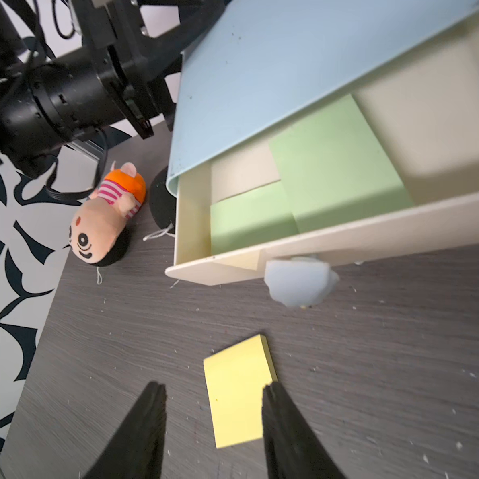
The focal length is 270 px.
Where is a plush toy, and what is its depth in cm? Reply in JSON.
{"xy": [99, 235], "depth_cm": 45.3}
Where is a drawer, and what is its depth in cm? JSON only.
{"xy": [456, 107], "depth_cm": 14.2}
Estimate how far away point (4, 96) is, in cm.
20.4
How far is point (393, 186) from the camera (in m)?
0.142
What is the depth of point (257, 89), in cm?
14.9
